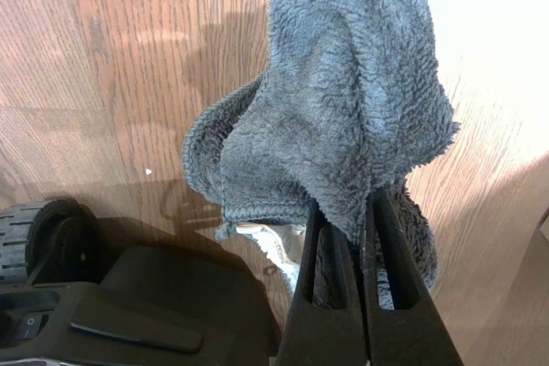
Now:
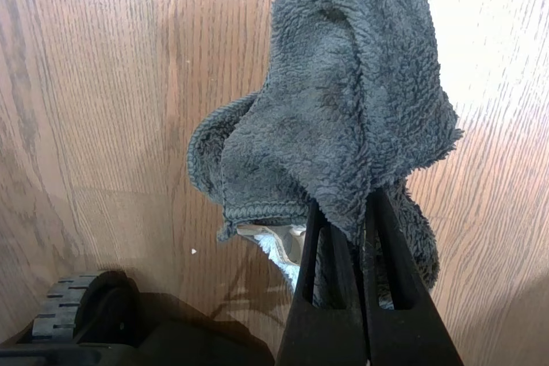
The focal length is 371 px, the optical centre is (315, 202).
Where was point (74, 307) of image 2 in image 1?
[21, 244]
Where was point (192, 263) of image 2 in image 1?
[149, 184]
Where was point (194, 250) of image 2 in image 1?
[148, 170]
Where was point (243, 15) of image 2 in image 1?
out of view
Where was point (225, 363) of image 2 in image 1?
[199, 282]
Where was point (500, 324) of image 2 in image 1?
[472, 222]
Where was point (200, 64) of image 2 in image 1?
out of view
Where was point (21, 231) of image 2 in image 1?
out of view
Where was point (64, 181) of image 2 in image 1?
out of view
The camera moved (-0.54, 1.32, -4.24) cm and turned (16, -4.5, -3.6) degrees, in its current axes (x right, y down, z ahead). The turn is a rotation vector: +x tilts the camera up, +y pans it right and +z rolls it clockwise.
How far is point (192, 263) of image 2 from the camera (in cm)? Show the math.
Same point in image 1: (149, 184)
Lens distortion: small
With the camera's turn undone = (149, 184) rotated by (-16, 4.5, 3.6) degrees = (178, 278)
Disparity in y = 278 - 263 = 15 px
Pixels from centre = 278 - 202 = 76 px
Depth = (focal length * move down - pixels from centre * move ahead) / disparity = (371 * 1.32 - 76 * (-4.24)) / 15 = (489.72 - (-322.24)) / 15 = 811.96 / 15 = 54.1 cm
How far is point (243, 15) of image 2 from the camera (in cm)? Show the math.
Same point in image 1: out of view, so can't triangulate
Depth: about 41.0 cm
